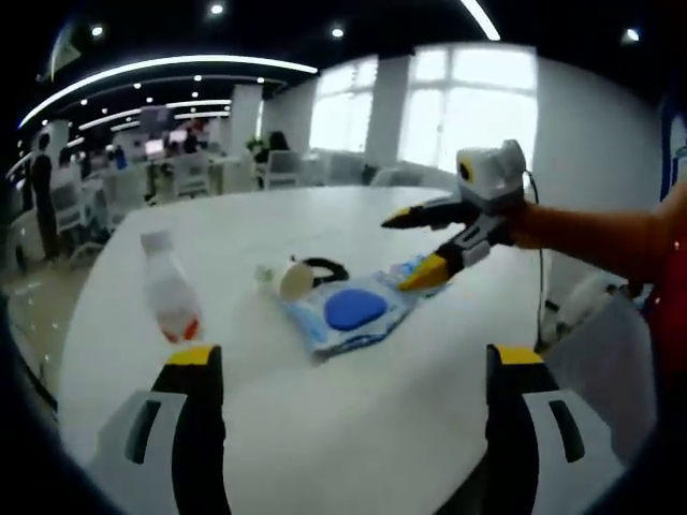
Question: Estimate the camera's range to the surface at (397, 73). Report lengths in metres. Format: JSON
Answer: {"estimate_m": 2.477}

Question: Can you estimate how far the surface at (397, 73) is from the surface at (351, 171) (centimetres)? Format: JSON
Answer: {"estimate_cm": 170.1}

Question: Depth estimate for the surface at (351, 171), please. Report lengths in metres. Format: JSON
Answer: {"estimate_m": 2.667}

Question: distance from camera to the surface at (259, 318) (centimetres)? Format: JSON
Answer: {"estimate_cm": 30.8}

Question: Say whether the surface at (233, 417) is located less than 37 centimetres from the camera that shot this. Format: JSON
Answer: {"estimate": true}

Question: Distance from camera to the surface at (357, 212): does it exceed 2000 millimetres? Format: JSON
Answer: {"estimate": false}

